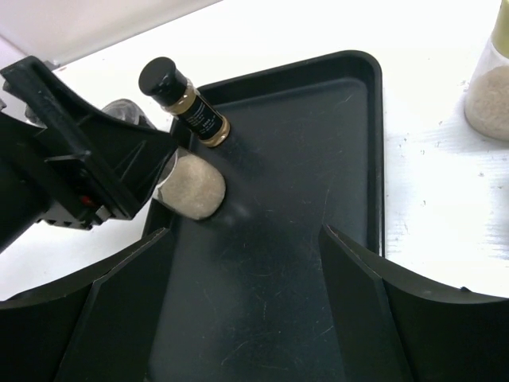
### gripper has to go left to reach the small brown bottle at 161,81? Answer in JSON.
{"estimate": true}

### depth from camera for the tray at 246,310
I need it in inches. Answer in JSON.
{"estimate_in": 10.8}

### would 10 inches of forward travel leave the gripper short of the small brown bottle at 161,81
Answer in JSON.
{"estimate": false}

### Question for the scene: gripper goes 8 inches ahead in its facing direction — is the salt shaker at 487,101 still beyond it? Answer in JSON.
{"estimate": false}

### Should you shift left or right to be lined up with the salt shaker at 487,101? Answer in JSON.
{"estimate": "right"}

